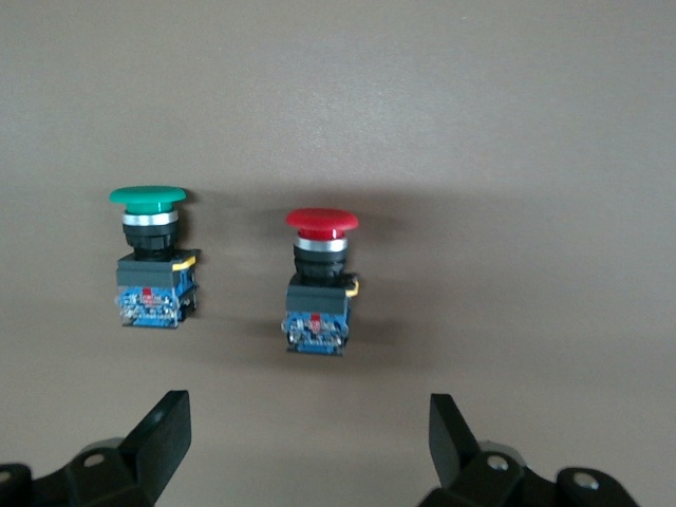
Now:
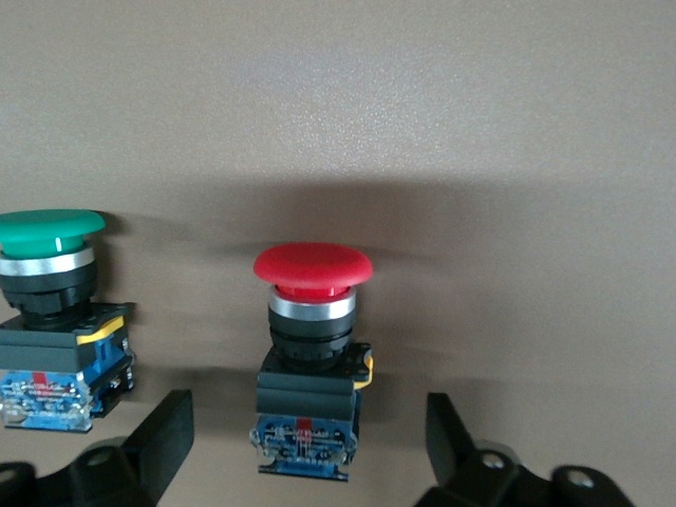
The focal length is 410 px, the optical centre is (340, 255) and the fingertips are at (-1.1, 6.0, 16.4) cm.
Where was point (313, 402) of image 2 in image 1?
[321, 303]
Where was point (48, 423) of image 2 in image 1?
[150, 322]
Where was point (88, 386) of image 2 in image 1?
[177, 297]
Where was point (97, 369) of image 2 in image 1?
[180, 289]
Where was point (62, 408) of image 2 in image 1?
[161, 311]
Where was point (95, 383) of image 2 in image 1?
[180, 297]
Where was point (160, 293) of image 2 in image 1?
[217, 243]
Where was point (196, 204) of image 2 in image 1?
[244, 183]
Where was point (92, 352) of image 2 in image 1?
[178, 277]
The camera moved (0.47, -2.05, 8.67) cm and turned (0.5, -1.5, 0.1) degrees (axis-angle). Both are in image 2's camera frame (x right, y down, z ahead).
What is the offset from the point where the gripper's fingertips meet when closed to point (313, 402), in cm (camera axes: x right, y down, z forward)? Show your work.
In image 1: (321, 303)
Lens distortion: small
With the camera's turn undone = (321, 303) rotated by (-0.5, 1.5, -0.1) degrees = (332, 307)
Parallax in y = 307 - 402 = -95 px
Pixels from centre = 307 - 255 = 52 px
Depth = (focal length * move down - pixels from centre * move ahead) / parallax = (410 * (-2.05) - 52 * 8.67) / (-95) = (-840.5 - 450.84) / (-95) = -1291.34 / (-95) = 13.6 cm
Right of the camera = (x - centre x) * depth / focal length = (313 - 340) * 13.6 / 410 = -0.9 cm
Down from the camera = (y - centre y) * depth / focal length = (402 - 255) * 13.6 / 410 = 4.9 cm
Offset = (right, down, depth) - fingertips = (-0.9, 4.9, 13.6) - (-1.1, 6.0, 16.4) = (0.2, -1.1, -2.8) cm
Between the fingers? maybe
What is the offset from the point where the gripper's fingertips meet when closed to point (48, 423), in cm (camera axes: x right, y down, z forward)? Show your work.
In image 1: (150, 322)
Lens distortion: small
With the camera's turn undone = (150, 322) rotated by (-0.5, 1.5, -0.1) degrees = (163, 325)
Parallax in x = 163 - 48 = 115 px
Pixels from centre = 163 - 340 = -177 px
Depth = (focal length * move right - pixels from centre * move ahead) / parallax = (410 * 0.47 - (-177) * 8.67) / 115 = (192.7 - (-1534.59)) / 115 = 1727.29 / 115 = 15.0 cm
Right of the camera = (x - centre x) * depth / focal length = (48 - 340) * 15.0 / 410 = -10.7 cm
Down from the camera = (y - centre y) * depth / focal length = (423 - 255) * 15.0 / 410 = 6.1 cm
Offset = (right, down, depth) - fingertips = (-10.7, 6.1, 15.0) - (-1.1, 6.0, 16.4) = (-9.6, 0.1, -1.4) cm
Between the fingers? no
